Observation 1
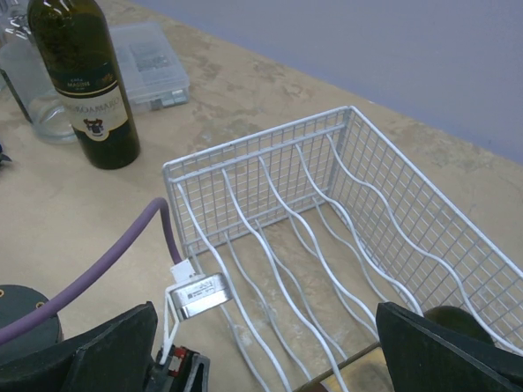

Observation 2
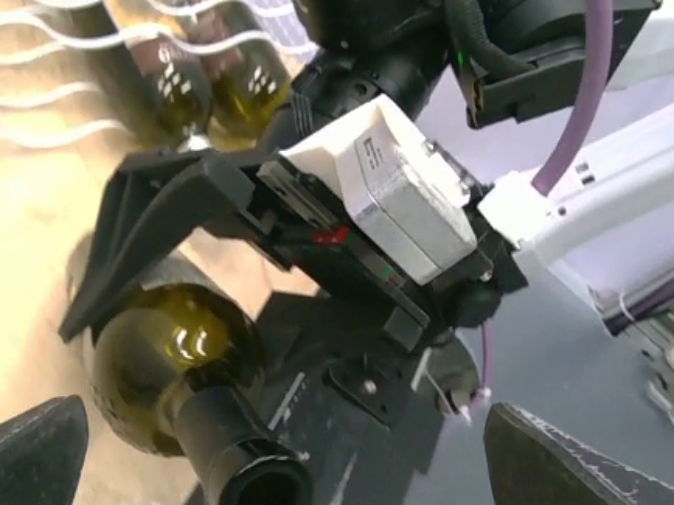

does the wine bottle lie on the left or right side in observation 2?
left

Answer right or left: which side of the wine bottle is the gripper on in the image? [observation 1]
right

